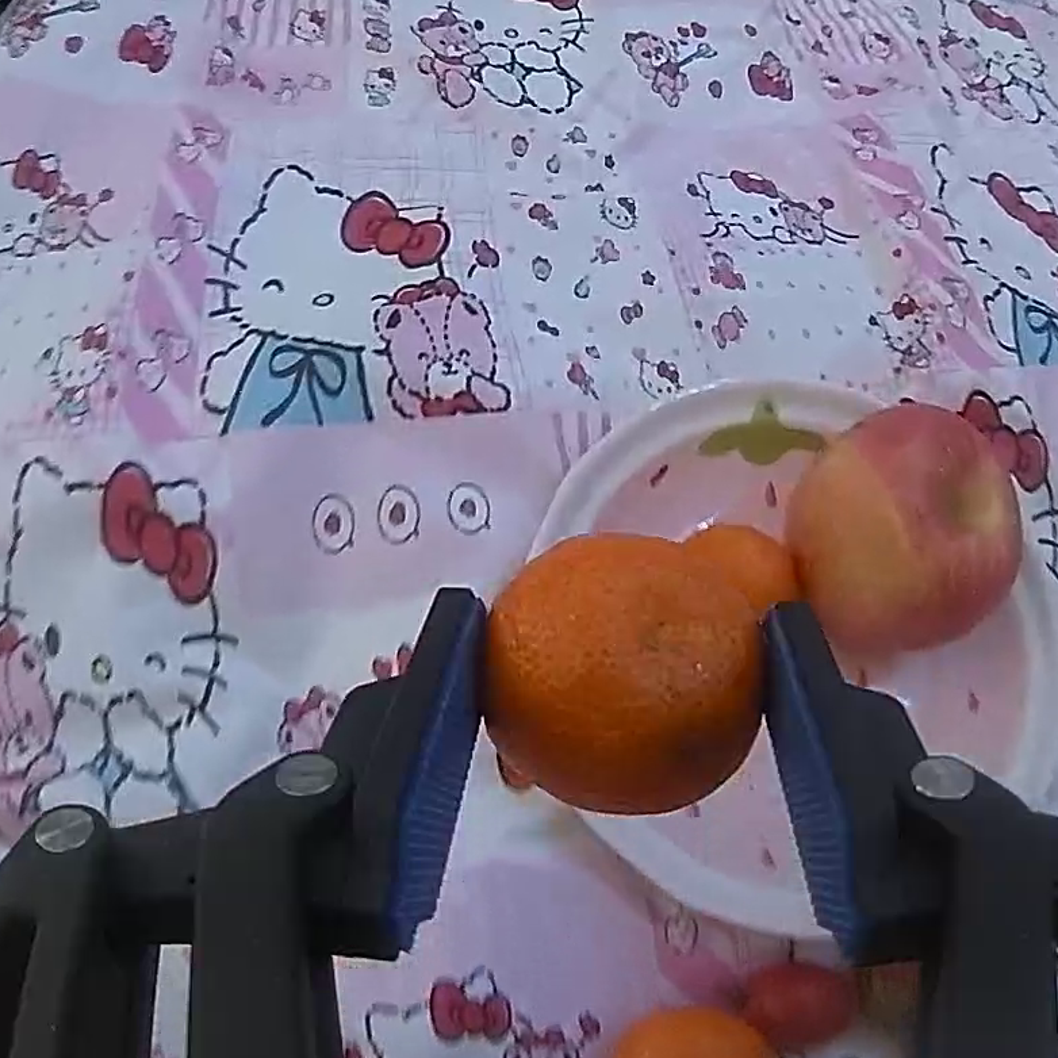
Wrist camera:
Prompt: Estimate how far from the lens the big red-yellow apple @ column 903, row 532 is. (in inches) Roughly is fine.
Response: 9

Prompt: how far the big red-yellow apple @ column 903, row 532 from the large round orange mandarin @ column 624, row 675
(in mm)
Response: 158

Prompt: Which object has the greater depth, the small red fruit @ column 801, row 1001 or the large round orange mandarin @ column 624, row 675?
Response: small red fruit

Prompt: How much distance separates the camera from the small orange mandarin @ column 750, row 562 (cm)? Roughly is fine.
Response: 25

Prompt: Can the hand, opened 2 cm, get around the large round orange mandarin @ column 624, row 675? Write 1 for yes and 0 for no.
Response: 0

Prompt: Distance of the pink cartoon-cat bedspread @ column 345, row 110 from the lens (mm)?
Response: 352

